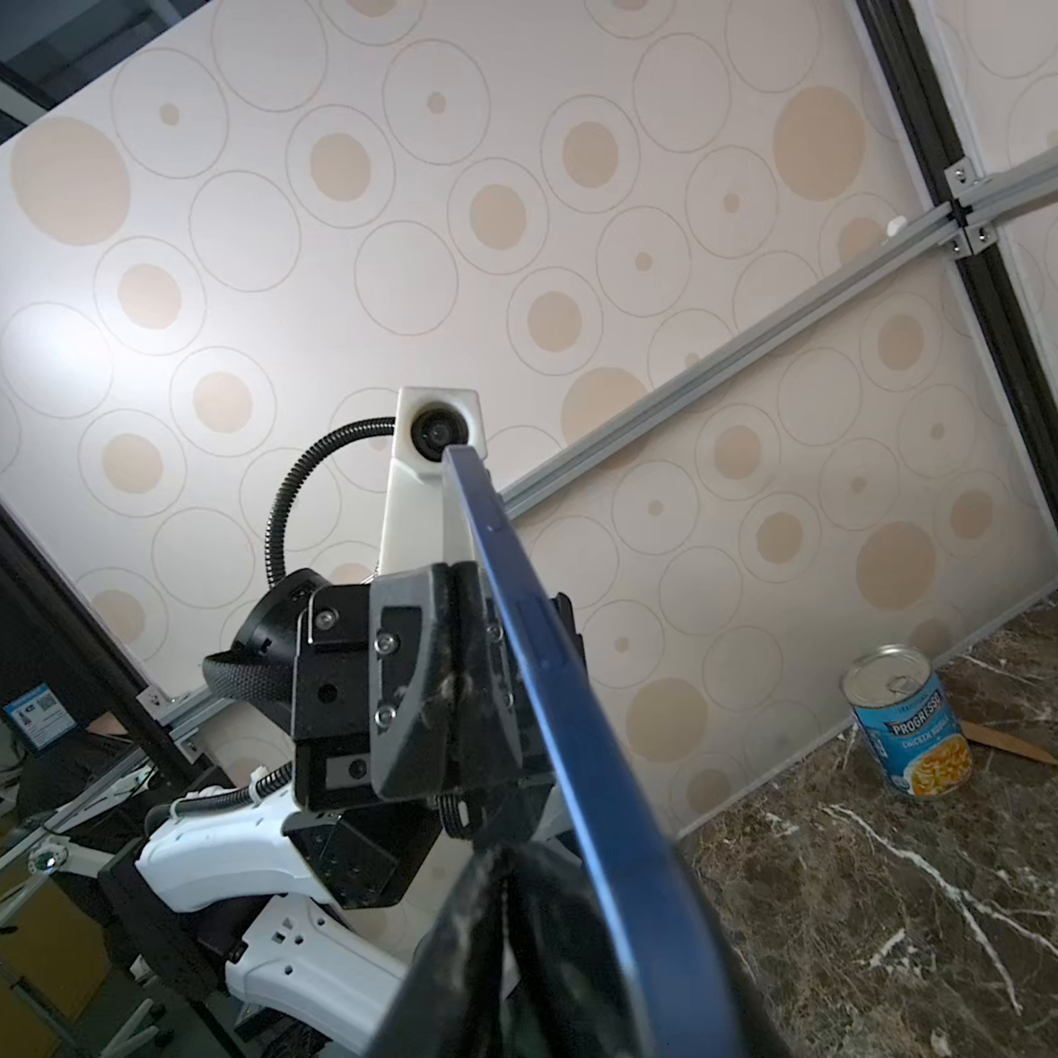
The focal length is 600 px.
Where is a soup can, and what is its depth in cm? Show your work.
Pixel: (895, 693)
Opposite edges: (868, 741), (949, 703)
Apparent span = √((949 - 868)² + (741 - 703)²) = 89 px
Real span ≈ 7.8 cm
Distance = focal length × real span / apparent span = 600 × 7.8 / 89 = 52.6 cm
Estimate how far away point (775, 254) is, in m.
0.662
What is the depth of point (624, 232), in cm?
63.8
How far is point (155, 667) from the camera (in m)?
0.658
